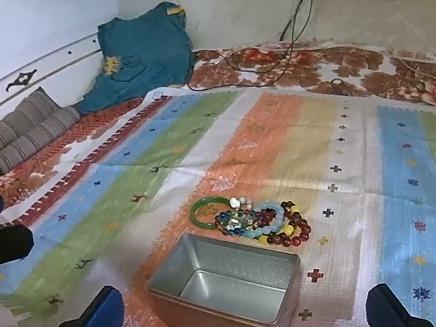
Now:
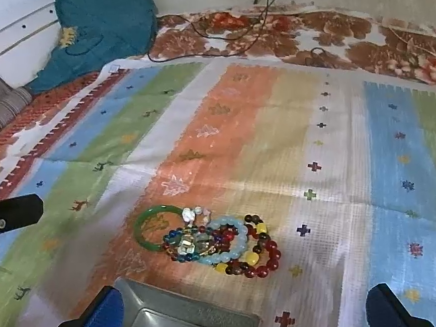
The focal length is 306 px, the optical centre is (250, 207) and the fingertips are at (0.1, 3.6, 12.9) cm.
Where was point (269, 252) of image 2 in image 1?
[301, 227]
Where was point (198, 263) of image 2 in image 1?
[244, 237]
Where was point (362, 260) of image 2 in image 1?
[376, 233]
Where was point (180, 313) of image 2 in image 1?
[228, 271]
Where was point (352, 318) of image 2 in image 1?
[369, 274]
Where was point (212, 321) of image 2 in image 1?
[255, 277]
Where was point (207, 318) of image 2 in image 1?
[251, 275]
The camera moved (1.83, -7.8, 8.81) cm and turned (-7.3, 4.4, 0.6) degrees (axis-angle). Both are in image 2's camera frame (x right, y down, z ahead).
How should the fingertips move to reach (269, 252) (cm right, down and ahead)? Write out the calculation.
In image 1: (301, 227)
Lens distortion: small
With the camera's turn undone = (301, 227) rotated by (7.3, -4.4, -0.6) degrees = (277, 188)
Disparity in y = 188 − 252 = -64 px
Pixels from centre = 188 − 207 = -19 px
Depth = (focal length × move down − pixels from centre × move ahead) / disparity = (306 × (-7.8) − (-19) × 8.81) / (-64) = (-2386.8 − (-167.39)) / (-64) = -2219.41 / (-64) = 34.7 cm
Right of the camera = (x − centre x) × depth / focal length = (269 − 250) × 34.7 / 306 = 2.2 cm
Down from the camera = (y − centre y) × depth / focal length = (252 − 207) × 34.7 / 306 = 5.1 cm
From the fingertips = (right, down, depth) − fingertips = (2.2, 5.1, 34.7) − (0.1, 3.6, 12.9) = (2.1, 1.5, 21.8) cm
Between the fingers? no
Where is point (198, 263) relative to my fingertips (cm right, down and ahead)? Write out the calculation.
In image 1: (244, 237)
Lens distortion: small
With the camera's turn undone = (244, 237) rotated by (7.3, -4.4, -0.6) degrees = (221, 198)
Disparity in y = 198 − 263 = -65 px
Pixels from centre = 198 − 207 = -9 px
Depth = (focal length × move down − pixels from centre × move ahead) / disparity = (306 × (-7.8) − (-9) × 8.81) / (-65) = (-2386.8 − (-79.29)) / (-65) = -2307.51 / (-65) = 35.5 cm
Right of the camera ≈ -6.2 cm
Down from the camera ≈ 6.6 cm
From the fingertips = (right, down, depth) − fingertips = (-6.2, 6.6, 35.5) − (0.1, 3.6, 12.9) = (-6.3, 3.0, 22.6) cm
Between the fingers? no
